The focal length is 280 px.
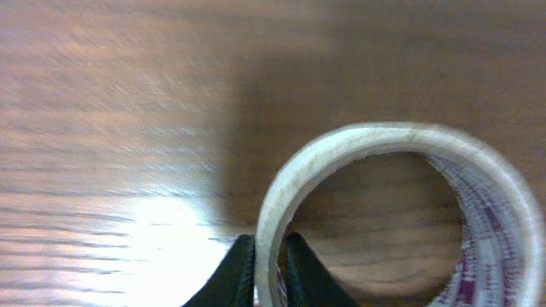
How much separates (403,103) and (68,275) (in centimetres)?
14.7

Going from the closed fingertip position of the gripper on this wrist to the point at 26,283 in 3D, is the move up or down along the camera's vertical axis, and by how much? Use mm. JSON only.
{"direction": "down", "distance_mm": 17}

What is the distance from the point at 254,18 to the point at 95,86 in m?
0.064

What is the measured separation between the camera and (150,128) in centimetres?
10.3

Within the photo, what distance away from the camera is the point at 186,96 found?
10.2 centimetres

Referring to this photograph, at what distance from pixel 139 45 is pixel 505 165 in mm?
147

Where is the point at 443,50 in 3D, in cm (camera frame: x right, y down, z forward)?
(6.5, -3.8, 10.3)

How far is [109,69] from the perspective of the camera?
101 mm

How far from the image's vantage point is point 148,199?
0.349 ft

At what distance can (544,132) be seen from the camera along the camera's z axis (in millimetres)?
107

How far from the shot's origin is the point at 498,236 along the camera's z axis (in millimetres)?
104

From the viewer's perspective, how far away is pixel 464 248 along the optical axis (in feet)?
0.366

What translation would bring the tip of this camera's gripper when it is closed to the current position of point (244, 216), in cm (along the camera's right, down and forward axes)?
(-1.0, -1.0, 1.3)

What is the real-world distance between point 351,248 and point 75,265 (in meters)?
0.110

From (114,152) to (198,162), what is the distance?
0.104ft

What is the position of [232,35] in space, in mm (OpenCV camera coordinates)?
(-14, -43, 101)

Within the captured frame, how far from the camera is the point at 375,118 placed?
105mm

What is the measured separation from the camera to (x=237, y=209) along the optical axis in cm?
10.7

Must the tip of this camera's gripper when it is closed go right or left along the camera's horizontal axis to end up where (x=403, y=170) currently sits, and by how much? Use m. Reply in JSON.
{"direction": "right", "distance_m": 0.052}

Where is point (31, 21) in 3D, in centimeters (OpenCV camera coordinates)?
(-8.6, -4.7, 9.9)

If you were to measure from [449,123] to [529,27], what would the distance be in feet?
0.147

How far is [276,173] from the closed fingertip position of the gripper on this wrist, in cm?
2.9
